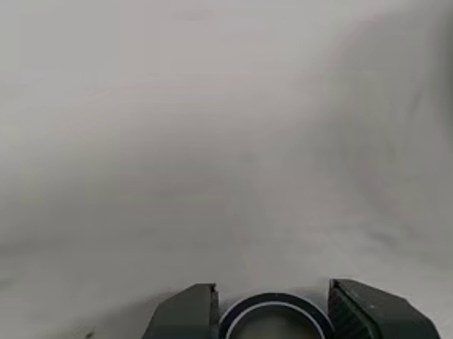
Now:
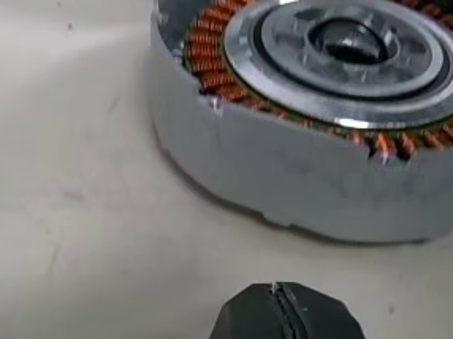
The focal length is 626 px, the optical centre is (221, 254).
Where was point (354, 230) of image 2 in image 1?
out of view
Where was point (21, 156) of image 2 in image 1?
[311, 173]
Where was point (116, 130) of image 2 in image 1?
[425, 143]
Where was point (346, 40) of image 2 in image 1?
out of view
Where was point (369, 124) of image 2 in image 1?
out of view
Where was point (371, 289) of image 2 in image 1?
out of view
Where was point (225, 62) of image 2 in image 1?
out of view
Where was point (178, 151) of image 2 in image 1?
out of view
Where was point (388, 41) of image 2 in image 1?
out of view
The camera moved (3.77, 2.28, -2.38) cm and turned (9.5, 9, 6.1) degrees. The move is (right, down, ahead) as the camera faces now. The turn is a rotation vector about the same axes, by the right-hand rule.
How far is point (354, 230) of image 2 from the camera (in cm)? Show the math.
In image 1: out of view, so can't triangulate
Estimated depth ≈ 11.0 cm
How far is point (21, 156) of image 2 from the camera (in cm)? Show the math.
In image 1: (311, 173)
Lens distortion: small
Corrected for the turn = (311, 173) rotated by (-9.5, -9, -6.1) degrees = (208, 274)
Shift in x = 208 - 21 = 187 px
Pixels from centre = 208 - 221 = -13 px
Depth = (focal length · move right - pixels from centre · move ahead) / shift = (626 · 3.77 - (-13) · (-2.38)) / 187 = (2360.02 - 30.94) / 187 = 2329.08 / 187 = 12.5 cm
